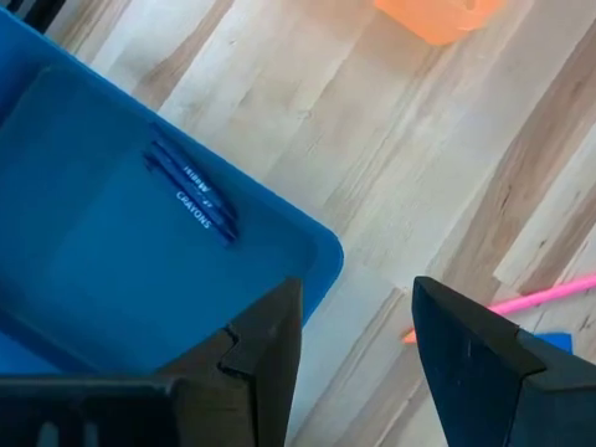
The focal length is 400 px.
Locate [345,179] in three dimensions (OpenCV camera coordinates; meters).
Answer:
(0.035, -0.032, 0.293)

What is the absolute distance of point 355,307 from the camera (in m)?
0.294

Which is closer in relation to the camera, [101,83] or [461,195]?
[101,83]

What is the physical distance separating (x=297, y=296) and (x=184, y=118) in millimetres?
237

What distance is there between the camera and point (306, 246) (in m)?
0.293

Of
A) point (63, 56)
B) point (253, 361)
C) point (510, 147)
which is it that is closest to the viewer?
point (253, 361)

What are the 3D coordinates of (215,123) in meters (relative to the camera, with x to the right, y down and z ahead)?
(-0.059, -0.072, 0.296)

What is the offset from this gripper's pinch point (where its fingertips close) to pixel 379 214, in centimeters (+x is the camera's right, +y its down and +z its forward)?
(4.2, -2.7, 18.4)

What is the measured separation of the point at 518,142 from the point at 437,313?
0.257 meters

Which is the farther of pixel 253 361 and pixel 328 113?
pixel 328 113

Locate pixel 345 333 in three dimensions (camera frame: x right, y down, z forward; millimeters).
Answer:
(36, 81, 294)

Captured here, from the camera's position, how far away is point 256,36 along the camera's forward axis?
0.294 m

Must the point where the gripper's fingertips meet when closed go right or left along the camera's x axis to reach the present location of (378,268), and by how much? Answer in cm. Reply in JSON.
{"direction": "right", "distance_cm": 4.1}

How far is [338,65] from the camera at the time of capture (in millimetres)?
292

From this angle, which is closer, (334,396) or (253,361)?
(253,361)

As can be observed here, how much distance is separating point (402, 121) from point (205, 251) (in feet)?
0.565

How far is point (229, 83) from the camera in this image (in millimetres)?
295

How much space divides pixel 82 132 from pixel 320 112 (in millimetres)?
171

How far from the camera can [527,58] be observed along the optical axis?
0.287 meters

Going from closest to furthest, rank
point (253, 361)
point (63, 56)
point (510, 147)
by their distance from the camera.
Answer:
point (253, 361) < point (63, 56) < point (510, 147)

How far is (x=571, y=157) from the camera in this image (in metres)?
0.287

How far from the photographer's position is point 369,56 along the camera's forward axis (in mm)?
291

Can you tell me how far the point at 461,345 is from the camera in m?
0.074

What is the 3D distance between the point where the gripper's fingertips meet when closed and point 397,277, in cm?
19.3

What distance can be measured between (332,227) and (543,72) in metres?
0.196

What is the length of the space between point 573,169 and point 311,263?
20.9cm

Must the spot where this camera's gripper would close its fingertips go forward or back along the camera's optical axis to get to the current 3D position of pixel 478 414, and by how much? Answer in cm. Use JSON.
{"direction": "back", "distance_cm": 4.0}
